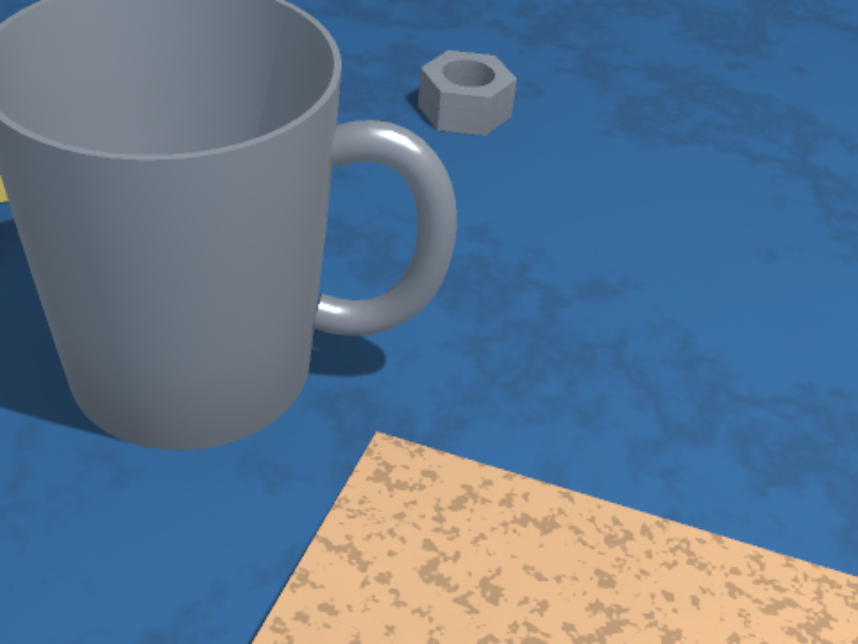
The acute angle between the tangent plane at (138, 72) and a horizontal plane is 86 degrees.
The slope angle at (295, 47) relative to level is 87 degrees.
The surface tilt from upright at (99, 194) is 3 degrees.
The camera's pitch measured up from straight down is 48 degrees.
